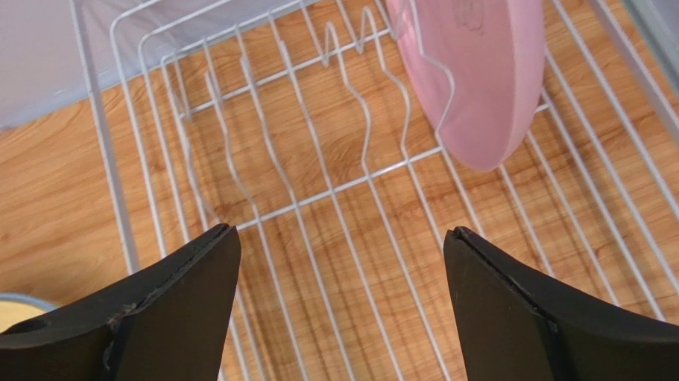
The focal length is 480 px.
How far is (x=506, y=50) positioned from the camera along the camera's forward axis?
0.220m

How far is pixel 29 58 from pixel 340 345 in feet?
1.100

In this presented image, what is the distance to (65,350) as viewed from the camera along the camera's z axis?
0.062 meters

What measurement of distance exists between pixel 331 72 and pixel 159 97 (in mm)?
154

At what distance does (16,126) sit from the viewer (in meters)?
0.442

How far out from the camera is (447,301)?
35.0 centimetres

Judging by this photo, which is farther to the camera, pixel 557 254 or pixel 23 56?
pixel 23 56

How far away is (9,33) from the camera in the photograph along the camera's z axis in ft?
1.156

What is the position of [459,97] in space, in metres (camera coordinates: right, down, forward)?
(0.076, -0.059, 0.304)

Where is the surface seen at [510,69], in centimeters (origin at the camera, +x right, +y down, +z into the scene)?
(7.8, -5.5, 21.7)

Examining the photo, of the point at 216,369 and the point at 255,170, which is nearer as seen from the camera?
the point at 216,369

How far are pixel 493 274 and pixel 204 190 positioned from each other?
1.079ft

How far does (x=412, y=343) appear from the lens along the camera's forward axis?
1.144 feet

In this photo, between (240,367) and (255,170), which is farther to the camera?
(255,170)

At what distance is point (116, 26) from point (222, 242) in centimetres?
31.4

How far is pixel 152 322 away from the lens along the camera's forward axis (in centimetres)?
8.7

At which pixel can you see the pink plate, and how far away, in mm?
[463, 27], 276 mm

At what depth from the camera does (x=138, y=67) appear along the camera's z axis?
1.391ft
